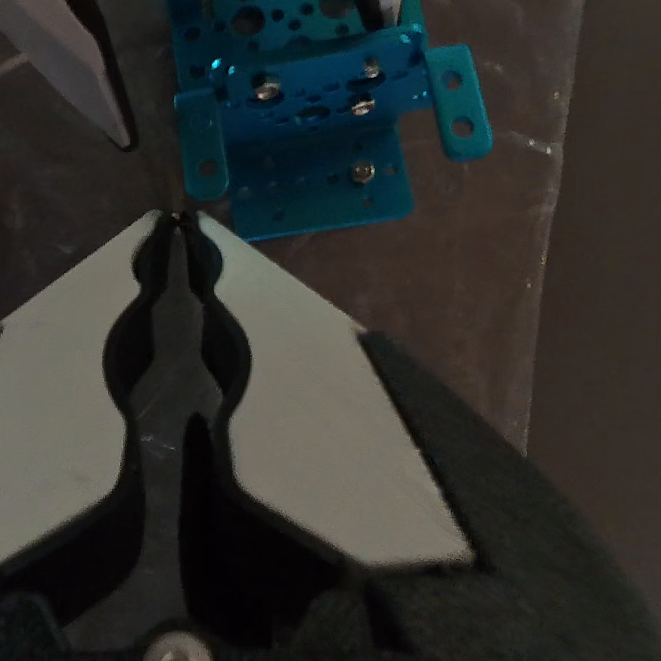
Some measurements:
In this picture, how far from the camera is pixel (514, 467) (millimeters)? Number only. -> 83
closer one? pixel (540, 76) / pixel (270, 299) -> pixel (270, 299)
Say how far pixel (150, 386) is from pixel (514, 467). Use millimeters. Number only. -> 98
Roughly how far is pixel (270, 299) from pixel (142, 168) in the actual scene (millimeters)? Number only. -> 66
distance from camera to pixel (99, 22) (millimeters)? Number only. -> 100
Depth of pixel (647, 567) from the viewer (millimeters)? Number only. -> 190
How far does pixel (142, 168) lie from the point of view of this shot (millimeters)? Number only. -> 144
